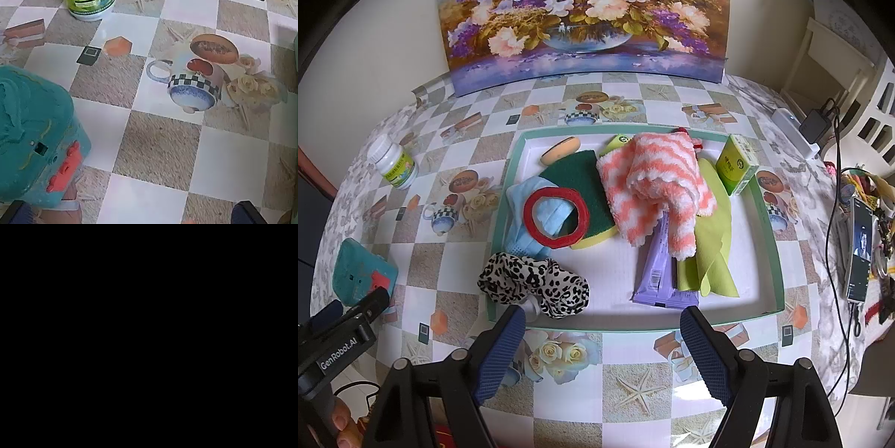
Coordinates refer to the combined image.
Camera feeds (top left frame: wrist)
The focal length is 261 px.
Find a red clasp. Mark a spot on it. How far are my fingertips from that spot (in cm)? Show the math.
Where the fingertips would meet: at (129, 199), depth ≈ 13.1 cm
Red clasp: at (65, 168), depth ≈ 18.2 cm
Ahead = object depth - fingertip depth = 18.2 - 13.1 = 5.1 cm
Right of the fingertips ≈ -4.6 cm
Down from the fingertips ≈ -0.8 cm
Straight-line distance = √(ahead² + right² + down²) = √(5.1² + (-4.6)² + (-0.8)²) = 6.9 cm
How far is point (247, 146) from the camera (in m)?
0.220
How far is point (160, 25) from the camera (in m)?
0.281
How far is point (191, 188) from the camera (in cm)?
21.2
